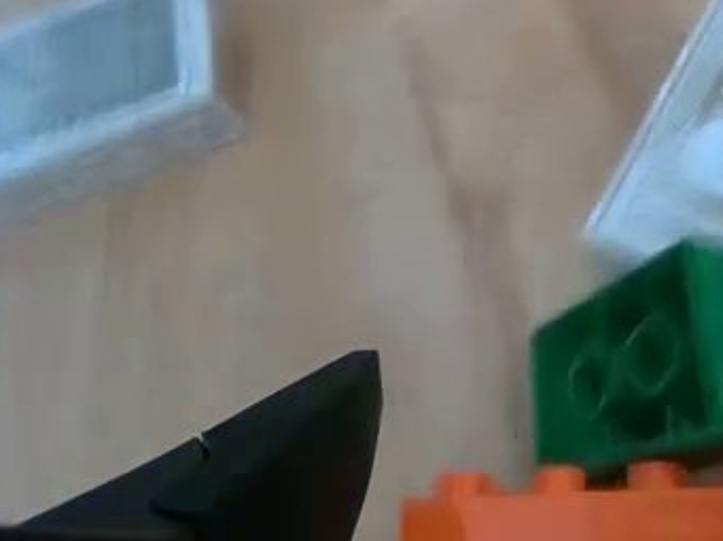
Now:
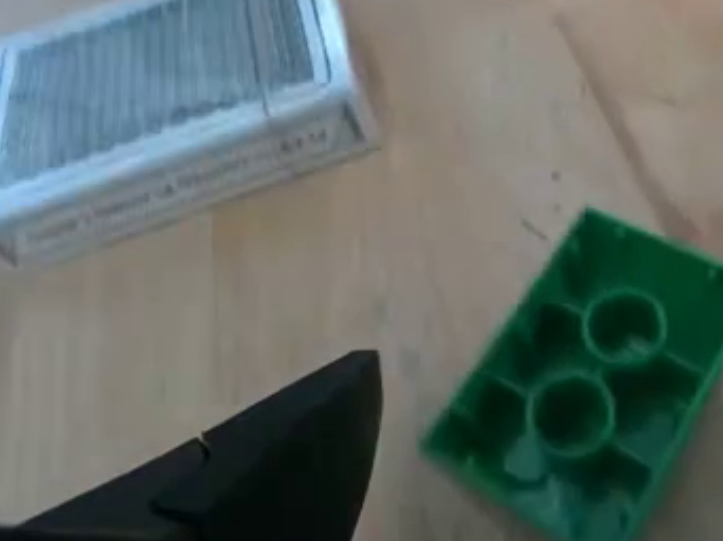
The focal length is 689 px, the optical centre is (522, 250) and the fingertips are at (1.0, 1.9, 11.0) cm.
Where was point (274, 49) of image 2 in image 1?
[151, 59]
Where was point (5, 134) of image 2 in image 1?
out of view
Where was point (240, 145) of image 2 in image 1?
[120, 142]
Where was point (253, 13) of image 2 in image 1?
[138, 27]
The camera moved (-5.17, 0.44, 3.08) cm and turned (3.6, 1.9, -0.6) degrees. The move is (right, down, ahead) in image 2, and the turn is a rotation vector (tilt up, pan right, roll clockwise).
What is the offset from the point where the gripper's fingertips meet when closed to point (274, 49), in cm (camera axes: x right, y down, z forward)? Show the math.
In image 1: (151, 59)
Lens distortion: small
Corrected for the turn = (151, 59) rotated by (-3.6, -1.9, 0.6) degrees = (129, 98)
Shift in x = 129 − 274 = -145 px
Pixels from centre = 129 − 522 = -393 px
Depth = (focal length × move right − pixels from centre × move ahead) / shift = (689 × (-5.17) − (-393) × 3.08) / (-145) = (-3562.13 − (-1210.44)) / (-145) = -2351.69 / (-145) = 16.2 cm
Right of the camera = (x − centre x) × depth / focal length = (274 − 522) × 16.2 / 689 = -5.8 cm
Down from the camera = (y − centre y) × depth / focal length = (49 − 250) × 16.2 / 689 = -4.7 cm
From the fingertips = (right, down, depth) − fingertips = (-5.8, -4.7, 16.2) − (1.0, 1.9, 11.0) = (-6.8, -6.6, 5.2) cm
Between the fingers? no
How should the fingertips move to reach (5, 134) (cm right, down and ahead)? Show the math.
In image 1: out of view, so can't triangulate
Depth ≈ 15.6 cm
Right of the camera ≈ -11.9 cm
Down from the camera ≈ -2.7 cm
From the fingertips = (right, down, depth) − fingertips = (-11.9, -2.7, 15.6) − (1.0, 1.9, 11.0) = (-12.9, -4.6, 4.6) cm
Between the fingers? no
